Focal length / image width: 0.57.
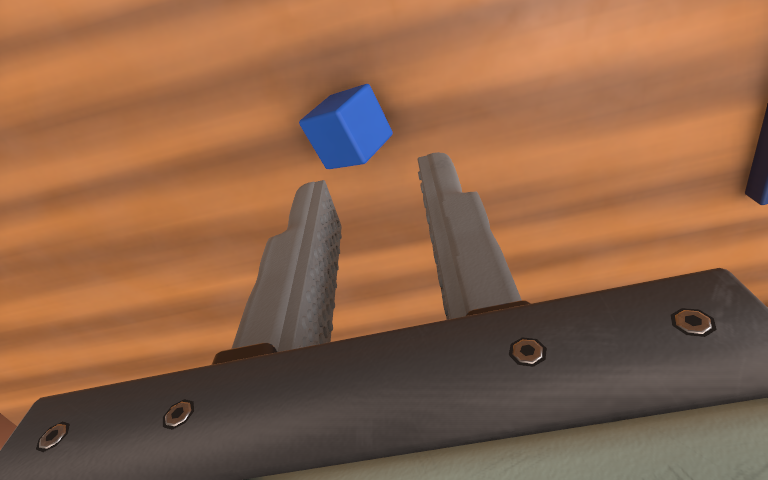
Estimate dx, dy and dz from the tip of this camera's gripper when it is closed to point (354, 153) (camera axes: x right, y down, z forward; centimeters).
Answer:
(-1.2, -2.7, 6.6)

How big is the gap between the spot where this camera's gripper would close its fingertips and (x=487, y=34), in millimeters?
128

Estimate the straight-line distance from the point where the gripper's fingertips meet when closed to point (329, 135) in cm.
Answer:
7.9

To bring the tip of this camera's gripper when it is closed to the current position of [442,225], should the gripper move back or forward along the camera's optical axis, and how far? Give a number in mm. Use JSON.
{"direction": "back", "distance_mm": 42}

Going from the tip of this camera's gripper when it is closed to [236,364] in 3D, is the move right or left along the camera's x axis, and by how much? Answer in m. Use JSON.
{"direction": "left", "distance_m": 0.021}

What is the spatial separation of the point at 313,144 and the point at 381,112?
1.53 inches

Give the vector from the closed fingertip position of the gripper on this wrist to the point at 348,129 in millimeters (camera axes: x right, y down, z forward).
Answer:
(-15, -37, 59)

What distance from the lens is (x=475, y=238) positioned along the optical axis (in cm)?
10.1

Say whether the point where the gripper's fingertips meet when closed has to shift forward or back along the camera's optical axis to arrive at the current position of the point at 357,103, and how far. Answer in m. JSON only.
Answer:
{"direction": "forward", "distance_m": 0.063}

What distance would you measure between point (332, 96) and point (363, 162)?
0.043 m

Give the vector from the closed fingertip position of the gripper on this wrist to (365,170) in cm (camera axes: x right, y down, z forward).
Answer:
(-0.9, -2.6, 11.6)

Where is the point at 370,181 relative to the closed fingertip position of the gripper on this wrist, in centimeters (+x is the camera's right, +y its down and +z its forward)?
(-0.6, -2.0, 12.1)

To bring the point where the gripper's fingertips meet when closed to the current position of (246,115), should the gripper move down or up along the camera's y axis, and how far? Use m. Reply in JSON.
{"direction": "up", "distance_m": 0.053}

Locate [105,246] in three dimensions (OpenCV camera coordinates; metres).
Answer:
(-0.186, 0.004, 0.296)

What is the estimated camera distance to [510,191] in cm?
27.9

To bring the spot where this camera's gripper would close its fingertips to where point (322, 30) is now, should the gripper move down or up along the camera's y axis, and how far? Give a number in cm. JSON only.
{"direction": "up", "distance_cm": 8.9}

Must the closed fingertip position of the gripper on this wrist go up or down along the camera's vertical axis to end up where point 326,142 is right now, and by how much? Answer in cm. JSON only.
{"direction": "up", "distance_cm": 3.3}

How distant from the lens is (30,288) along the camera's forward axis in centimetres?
31.6

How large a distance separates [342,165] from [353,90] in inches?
1.48

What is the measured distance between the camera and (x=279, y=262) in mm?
113
